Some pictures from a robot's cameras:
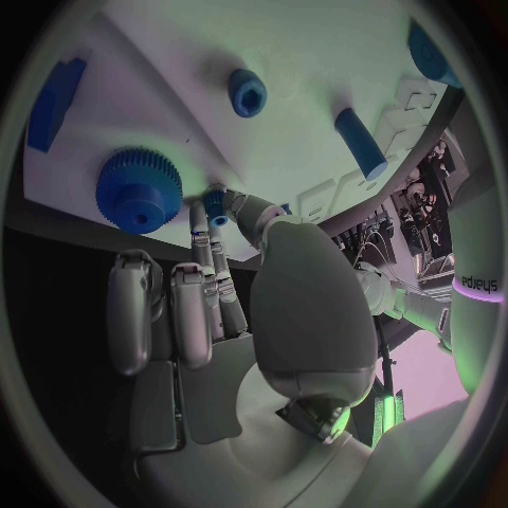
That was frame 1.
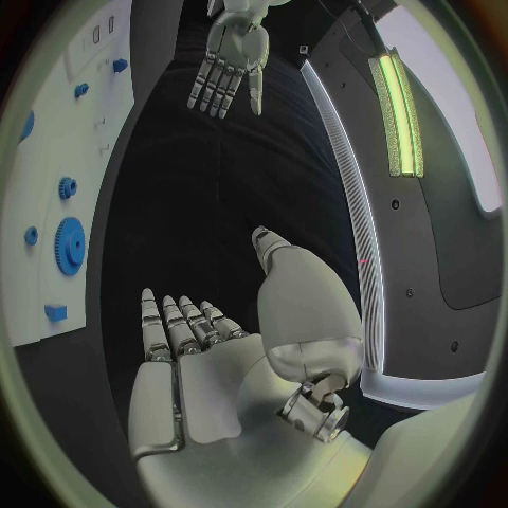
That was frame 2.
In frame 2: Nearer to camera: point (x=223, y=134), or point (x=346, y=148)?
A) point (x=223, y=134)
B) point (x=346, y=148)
A
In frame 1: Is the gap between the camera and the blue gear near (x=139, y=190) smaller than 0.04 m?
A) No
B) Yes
A
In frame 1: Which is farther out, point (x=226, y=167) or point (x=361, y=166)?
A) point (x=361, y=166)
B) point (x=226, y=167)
B
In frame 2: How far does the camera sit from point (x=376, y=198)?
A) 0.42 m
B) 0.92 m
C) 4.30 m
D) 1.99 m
B
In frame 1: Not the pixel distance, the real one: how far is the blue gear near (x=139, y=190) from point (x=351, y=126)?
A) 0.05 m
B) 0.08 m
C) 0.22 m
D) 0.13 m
D
